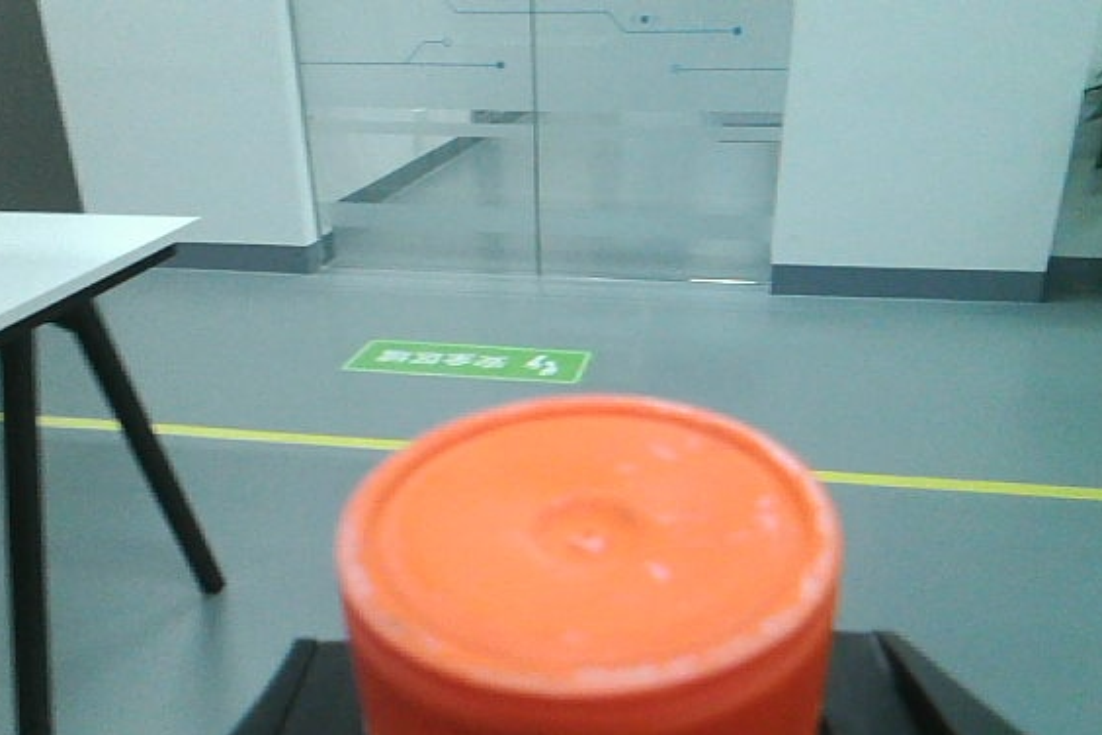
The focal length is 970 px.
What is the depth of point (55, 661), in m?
1.696
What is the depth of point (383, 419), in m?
2.589
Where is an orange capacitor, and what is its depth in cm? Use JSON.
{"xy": [587, 648], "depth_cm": 7.5}
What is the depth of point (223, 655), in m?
1.697
